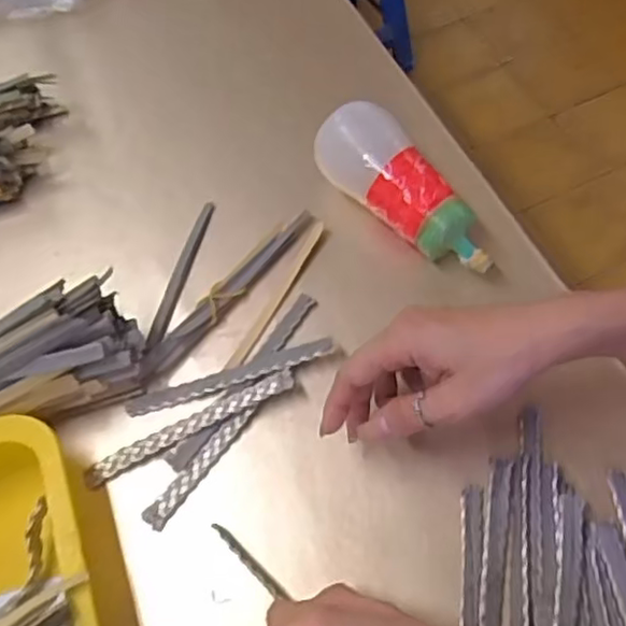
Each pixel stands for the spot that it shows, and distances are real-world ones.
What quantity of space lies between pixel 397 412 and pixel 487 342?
0.216 feet

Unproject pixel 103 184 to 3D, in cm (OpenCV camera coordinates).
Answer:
(-16.5, -10.6, 56.6)

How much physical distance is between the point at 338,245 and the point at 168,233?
0.433 feet

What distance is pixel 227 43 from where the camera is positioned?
0.627 meters

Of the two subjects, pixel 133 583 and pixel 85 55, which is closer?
pixel 133 583

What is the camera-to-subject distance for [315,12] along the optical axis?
2.105ft

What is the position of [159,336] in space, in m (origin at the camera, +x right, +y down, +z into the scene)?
(-0.103, 0.014, 0.493)

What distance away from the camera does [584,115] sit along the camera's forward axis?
1.396 m

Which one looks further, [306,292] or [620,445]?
[306,292]

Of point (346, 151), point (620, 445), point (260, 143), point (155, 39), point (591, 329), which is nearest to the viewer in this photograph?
point (591, 329)

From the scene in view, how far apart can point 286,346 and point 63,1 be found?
444 millimetres

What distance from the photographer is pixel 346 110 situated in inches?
19.06

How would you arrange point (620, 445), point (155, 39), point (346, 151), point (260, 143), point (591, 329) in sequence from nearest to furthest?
1. point (591, 329)
2. point (620, 445)
3. point (346, 151)
4. point (260, 143)
5. point (155, 39)

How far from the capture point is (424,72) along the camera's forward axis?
4.916ft

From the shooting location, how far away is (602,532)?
389 mm

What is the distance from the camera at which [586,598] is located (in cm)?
36.8

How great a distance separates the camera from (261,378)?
0.456 m

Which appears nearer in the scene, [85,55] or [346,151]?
[346,151]

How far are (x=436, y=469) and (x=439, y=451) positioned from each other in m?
0.011

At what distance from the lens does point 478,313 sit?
37.2 cm

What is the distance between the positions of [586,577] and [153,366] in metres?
0.293

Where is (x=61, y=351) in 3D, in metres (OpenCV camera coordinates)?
(-0.149, 0.021, 0.437)

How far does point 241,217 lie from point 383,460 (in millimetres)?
220
